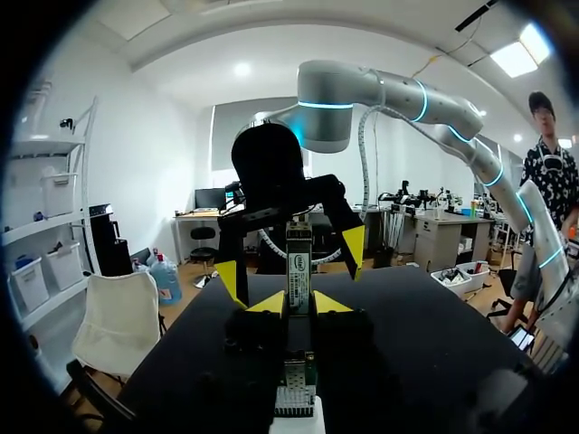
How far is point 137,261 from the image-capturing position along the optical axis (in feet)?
4.78

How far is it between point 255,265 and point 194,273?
34.69 inches

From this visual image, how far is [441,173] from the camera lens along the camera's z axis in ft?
8.73

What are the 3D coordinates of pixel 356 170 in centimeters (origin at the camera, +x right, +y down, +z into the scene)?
(91.1, -79.1, 278.8)

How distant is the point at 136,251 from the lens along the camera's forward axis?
1.56 metres

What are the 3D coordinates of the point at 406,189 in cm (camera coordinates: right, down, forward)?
(129.5, -38.1, 199.1)

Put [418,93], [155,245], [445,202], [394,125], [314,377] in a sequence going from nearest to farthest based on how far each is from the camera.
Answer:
1. [314,377]
2. [418,93]
3. [155,245]
4. [445,202]
5. [394,125]

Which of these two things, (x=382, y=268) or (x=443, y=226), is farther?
(x=443, y=226)

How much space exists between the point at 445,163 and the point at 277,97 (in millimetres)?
3108

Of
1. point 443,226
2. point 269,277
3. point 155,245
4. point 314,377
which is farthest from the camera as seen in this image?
point 155,245

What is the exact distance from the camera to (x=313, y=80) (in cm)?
23.7

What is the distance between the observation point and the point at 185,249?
8.336ft

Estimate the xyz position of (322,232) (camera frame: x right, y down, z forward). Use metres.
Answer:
(0.282, 0.133, 2.196)

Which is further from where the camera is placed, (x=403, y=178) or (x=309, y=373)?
(x=403, y=178)

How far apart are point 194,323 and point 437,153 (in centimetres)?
382.5

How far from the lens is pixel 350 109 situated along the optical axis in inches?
10.95

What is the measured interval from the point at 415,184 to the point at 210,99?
3.69 metres

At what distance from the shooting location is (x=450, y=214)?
1.83 meters

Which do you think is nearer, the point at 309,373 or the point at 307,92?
the point at 309,373

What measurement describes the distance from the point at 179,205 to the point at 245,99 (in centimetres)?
203.0

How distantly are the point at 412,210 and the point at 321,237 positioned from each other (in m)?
1.11

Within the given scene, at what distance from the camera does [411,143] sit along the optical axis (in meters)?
2.64

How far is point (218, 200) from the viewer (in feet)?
9.46
